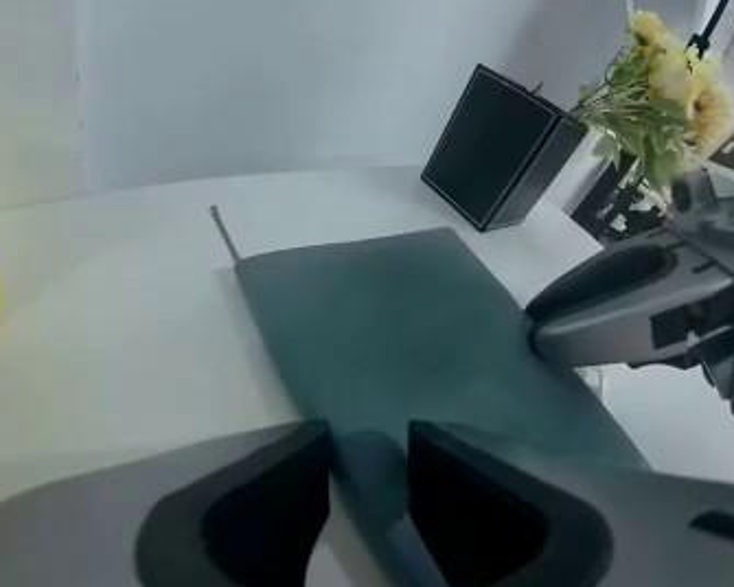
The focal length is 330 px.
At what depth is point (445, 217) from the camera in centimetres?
27.6

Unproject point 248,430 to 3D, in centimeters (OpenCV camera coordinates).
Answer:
(-4.4, 5.2, 11.7)

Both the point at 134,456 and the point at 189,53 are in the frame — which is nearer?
the point at 134,456

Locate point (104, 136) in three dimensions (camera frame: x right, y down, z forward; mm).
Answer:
(-269, -155, 261)

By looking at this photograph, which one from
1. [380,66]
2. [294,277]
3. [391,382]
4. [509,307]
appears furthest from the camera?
[380,66]

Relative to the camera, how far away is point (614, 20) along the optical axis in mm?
635

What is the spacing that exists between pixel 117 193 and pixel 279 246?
0.344 ft

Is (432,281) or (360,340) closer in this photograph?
(360,340)

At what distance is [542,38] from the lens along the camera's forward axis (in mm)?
550

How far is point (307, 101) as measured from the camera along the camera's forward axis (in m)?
0.387

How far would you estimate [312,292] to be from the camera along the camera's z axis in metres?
0.147

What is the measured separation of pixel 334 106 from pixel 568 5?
0.627 meters

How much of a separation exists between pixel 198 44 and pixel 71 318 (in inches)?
11.68

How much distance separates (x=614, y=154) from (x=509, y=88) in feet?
0.364

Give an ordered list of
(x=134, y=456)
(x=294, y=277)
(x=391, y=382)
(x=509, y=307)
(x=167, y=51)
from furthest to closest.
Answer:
(x=167, y=51)
(x=509, y=307)
(x=294, y=277)
(x=391, y=382)
(x=134, y=456)

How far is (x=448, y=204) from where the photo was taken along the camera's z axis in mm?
294

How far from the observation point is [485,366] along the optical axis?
0.150 m

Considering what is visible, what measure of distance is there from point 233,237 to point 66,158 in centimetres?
26.1

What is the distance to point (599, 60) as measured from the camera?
74.5 cm

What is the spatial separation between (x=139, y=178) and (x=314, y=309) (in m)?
0.330

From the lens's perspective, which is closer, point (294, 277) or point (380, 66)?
point (294, 277)

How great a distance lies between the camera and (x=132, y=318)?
0.410 ft

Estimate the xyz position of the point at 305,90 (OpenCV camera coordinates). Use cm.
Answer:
(-7.9, -25.9, 37.3)
